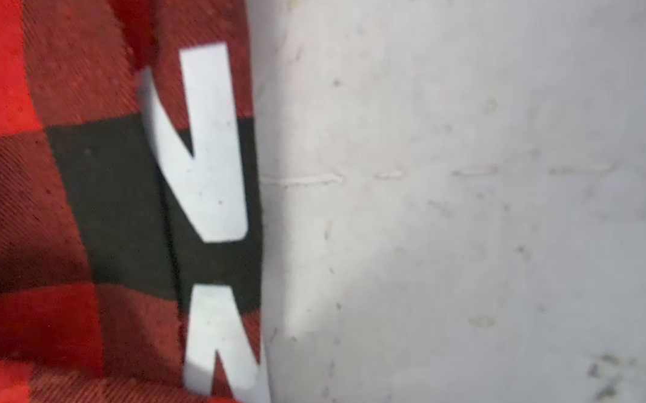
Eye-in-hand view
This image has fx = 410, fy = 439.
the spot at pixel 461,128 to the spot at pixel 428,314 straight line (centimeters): 3.6
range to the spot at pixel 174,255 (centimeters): 8.7
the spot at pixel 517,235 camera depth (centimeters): 8.5
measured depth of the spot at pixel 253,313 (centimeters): 8.9
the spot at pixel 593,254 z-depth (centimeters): 8.3
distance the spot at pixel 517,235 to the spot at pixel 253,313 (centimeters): 5.4
